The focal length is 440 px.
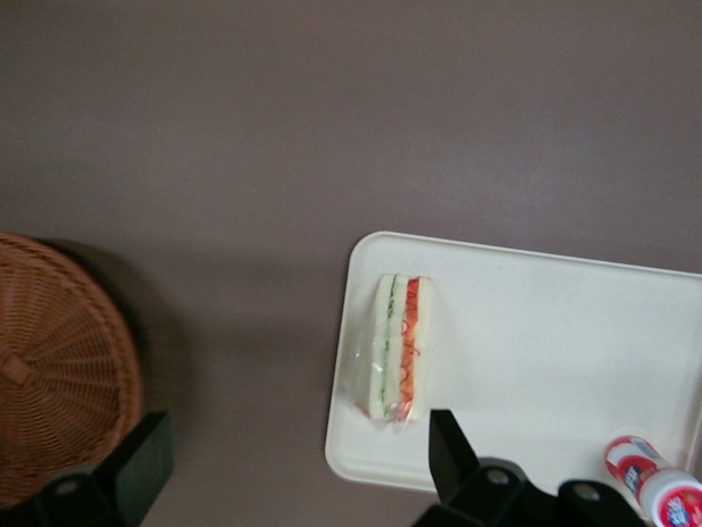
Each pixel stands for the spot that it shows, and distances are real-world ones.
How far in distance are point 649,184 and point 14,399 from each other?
2.232 feet

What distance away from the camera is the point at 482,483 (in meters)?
0.103

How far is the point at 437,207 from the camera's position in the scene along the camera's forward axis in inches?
17.20

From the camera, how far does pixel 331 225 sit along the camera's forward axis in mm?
445

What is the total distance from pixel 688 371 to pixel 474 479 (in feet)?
1.517

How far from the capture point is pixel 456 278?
0.442 metres

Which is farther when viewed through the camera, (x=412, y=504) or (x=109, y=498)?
(x=412, y=504)

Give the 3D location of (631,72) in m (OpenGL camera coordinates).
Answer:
(0.265, 0.181, -0.414)

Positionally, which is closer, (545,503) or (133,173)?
(545,503)

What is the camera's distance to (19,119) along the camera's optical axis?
1.467 ft

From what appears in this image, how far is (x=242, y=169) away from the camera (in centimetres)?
44.3

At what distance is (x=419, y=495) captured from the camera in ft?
1.541

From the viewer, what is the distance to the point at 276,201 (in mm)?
445

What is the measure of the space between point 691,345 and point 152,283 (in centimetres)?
55.4

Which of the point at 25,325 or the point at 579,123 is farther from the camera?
the point at 25,325

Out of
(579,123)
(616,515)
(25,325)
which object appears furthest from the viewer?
(25,325)

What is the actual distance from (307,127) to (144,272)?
8.80 inches

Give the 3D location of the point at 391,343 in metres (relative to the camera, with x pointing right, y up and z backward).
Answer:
(0.039, -0.078, -0.427)

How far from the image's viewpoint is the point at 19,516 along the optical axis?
9.6 centimetres

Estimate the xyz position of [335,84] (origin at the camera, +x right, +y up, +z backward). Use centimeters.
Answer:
(-1.5, 17.4, -43.0)

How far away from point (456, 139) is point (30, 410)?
0.521m

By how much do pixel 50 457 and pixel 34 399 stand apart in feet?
0.214

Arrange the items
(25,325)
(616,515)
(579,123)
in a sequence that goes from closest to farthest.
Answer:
(616,515) → (579,123) → (25,325)
